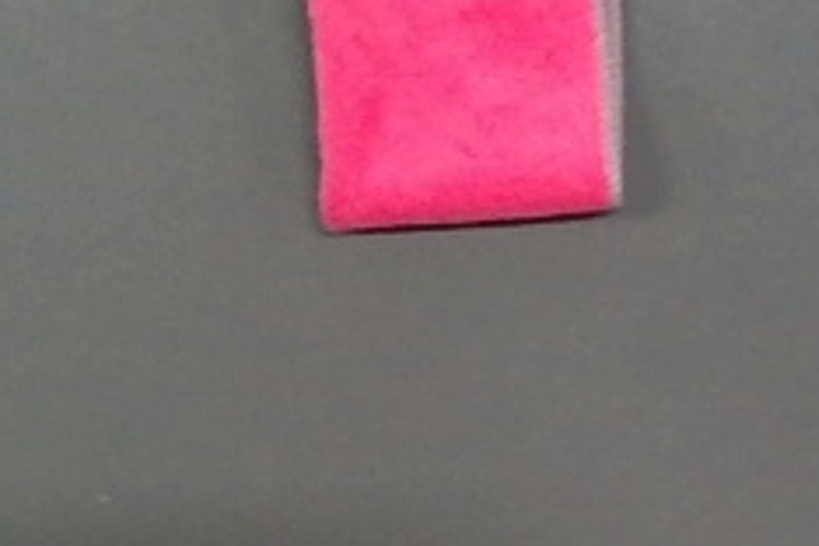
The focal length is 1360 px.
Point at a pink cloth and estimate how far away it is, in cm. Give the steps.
Location: (463, 26)
Opposite edges: (315, 77), (619, 58)
Apparent span = √((619 - 315)² + (77 - 58)²) = 305 px
Actual span ≈ 11.9 cm
Distance from the camera = focal length × actual span / apparent span = 1360 × 11.9 / 305 = 53.1 cm
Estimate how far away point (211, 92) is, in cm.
55.6
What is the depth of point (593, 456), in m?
0.577
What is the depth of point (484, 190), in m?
0.539
